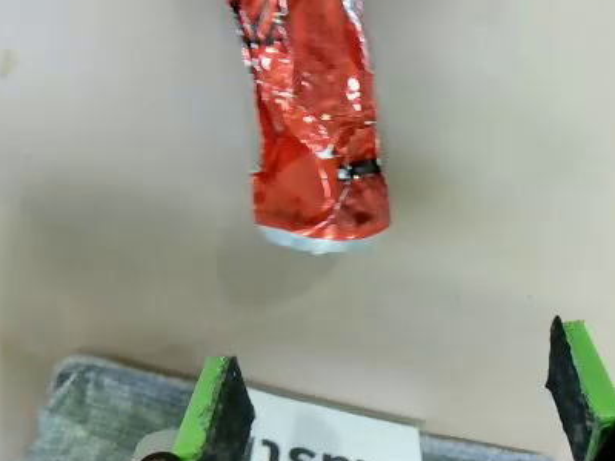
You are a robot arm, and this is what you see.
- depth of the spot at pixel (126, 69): 8.6in
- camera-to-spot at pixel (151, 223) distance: 9.3in
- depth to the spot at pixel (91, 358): 9.8in
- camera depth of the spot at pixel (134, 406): 9.5in
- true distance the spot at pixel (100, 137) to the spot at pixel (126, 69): 1.2in
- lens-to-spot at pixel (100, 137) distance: 8.9in
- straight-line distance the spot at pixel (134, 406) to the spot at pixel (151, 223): 3.3in
